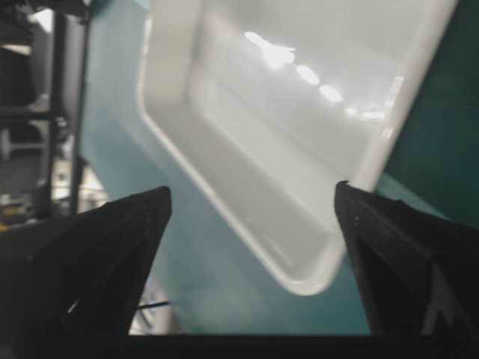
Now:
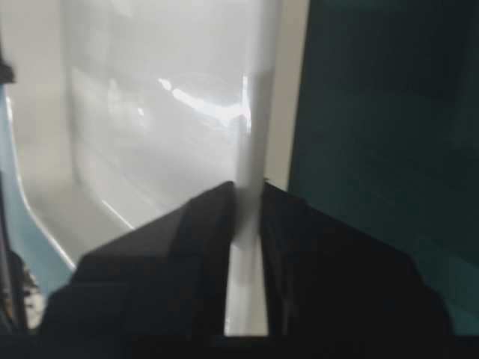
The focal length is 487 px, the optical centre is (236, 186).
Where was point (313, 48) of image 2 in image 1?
[454, 29]
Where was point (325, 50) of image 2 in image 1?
[464, 32]
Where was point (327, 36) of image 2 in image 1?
[468, 22]
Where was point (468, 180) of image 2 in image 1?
out of view
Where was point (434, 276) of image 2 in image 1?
out of view
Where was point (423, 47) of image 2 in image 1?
out of view
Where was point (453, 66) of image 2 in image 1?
out of view
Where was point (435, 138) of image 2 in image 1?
out of view
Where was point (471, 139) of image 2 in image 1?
out of view
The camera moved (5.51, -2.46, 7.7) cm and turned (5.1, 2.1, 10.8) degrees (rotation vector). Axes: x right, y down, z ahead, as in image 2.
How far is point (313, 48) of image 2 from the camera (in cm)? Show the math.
In image 1: (454, 29)
Lens distortion: small
Without the rotation = (454, 29) rotated by (-5.1, -2.1, -10.8) degrees = (400, 43)
Shift in x = 400 − 313 = 87 px
Pixels from centre = 400 − 236 = 164 px
Depth = (focal length × move right − pixels from centre × move ahead) / shift = (487 × 5.51 − 164 × 7.7) / 87 = (2683.37 − 1262.8) / 87 = 1420.57 / 87 = 16.3 cm
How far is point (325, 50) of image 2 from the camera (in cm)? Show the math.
In image 1: (464, 32)
Lens distortion: small
Without the rotation = (464, 32) rotated by (-5.1, -2.1, -10.8) degrees = (410, 44)
Shift in x = 410 − 325 = 85 px
Pixels from centre = 410 − 236 = 174 px
Depth = (focal length × move right − pixels from centre × move ahead) / shift = (487 × 5.51 − 174 × 7.7) / 85 = (2683.37 − 1339.8) / 85 = 1343.57 / 85 = 15.8 cm
